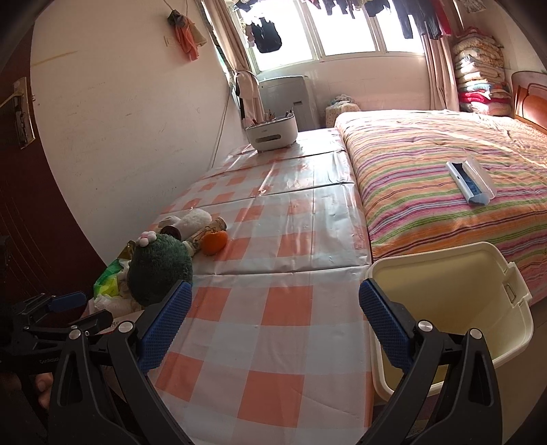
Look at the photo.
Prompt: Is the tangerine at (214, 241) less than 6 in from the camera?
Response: Nope

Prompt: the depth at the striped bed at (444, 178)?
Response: Approximately 33.2 cm

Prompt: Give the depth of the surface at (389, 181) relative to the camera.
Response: Approximately 39.5 cm

